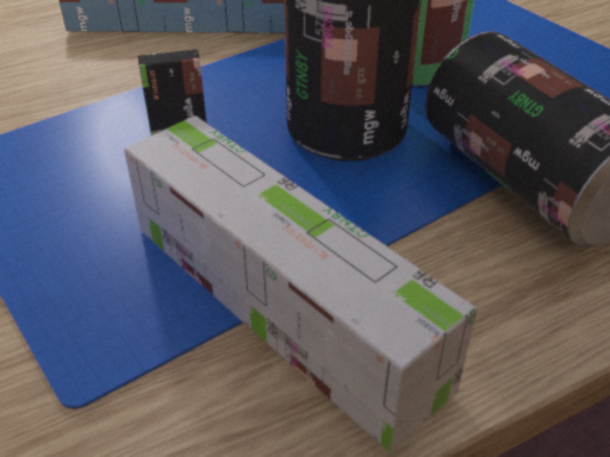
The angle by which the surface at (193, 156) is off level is 0°.
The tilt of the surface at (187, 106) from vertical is 0°.
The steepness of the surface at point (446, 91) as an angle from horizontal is 69°.
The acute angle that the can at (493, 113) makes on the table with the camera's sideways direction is 61°.
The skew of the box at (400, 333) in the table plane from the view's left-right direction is 47°.
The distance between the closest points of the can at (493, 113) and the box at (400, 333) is 0.10m.
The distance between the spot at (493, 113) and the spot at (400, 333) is 0.16m.
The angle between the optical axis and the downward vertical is 48°.
